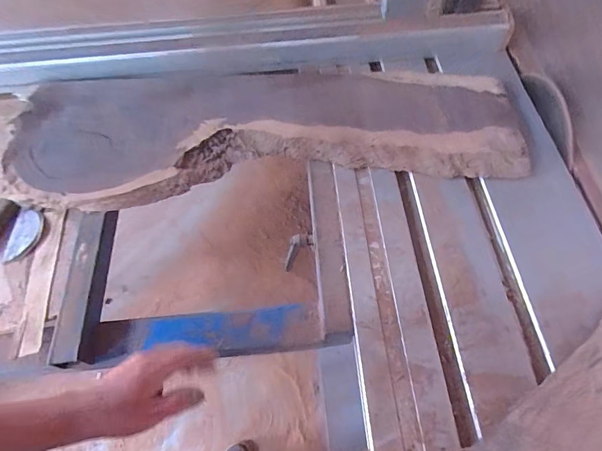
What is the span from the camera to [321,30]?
72.2cm

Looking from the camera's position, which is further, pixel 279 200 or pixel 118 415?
pixel 279 200

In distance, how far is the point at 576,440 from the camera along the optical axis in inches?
15.46

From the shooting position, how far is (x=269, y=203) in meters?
1.555

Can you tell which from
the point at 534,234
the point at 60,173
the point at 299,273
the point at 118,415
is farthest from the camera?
the point at 299,273

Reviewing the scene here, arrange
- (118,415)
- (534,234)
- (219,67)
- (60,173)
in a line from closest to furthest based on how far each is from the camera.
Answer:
(118,415) → (534,234) → (60,173) → (219,67)

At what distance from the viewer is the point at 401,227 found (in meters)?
0.570

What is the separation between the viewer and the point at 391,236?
0.563 meters

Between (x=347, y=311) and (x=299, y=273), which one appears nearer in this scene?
(x=347, y=311)

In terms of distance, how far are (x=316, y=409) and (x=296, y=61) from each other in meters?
1.006

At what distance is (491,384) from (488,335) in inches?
2.37

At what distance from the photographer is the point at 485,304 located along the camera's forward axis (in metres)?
0.508

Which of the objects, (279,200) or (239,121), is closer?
(239,121)

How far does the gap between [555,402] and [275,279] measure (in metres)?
1.108

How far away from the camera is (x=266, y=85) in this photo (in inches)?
27.39

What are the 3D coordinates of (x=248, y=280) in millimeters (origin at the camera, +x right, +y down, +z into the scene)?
(-198, 208, 1472)

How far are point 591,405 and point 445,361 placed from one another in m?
0.153

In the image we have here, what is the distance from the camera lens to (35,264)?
1.967ft

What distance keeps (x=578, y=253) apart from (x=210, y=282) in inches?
47.21

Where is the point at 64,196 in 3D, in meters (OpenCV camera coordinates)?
(-0.356, -0.045, 0.599)

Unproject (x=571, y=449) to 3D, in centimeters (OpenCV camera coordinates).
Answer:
(27.7, 22.9, 38.9)

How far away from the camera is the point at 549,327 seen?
1.627ft

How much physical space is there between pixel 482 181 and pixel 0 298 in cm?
74.2
